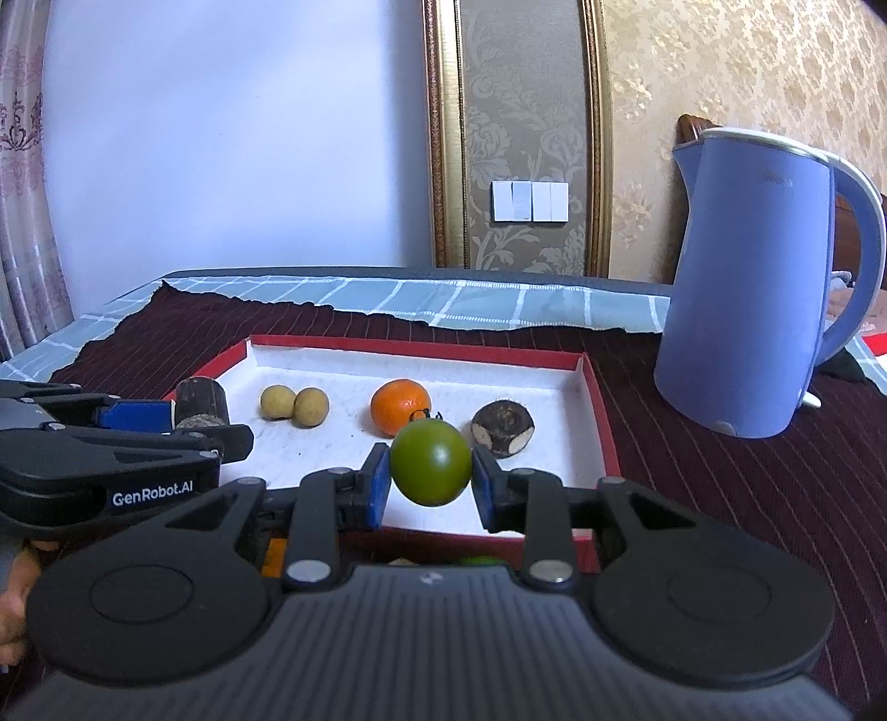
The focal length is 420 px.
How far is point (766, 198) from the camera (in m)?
0.20
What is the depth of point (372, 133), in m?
0.87
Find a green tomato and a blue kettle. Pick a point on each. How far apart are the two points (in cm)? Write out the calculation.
Green tomato: at (429, 454), depth ≈ 12.7 cm
Blue kettle: at (743, 344), depth ≈ 24.0 cm
Gap in the image plane ≈ 23.4 cm
Depth gap = 24.0 - 12.7 = 11.3 cm
Total distance = √(gap in the image plane² + depth gap²) = √(23.4² + 11.3²) = 26.0 cm
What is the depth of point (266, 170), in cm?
90.5
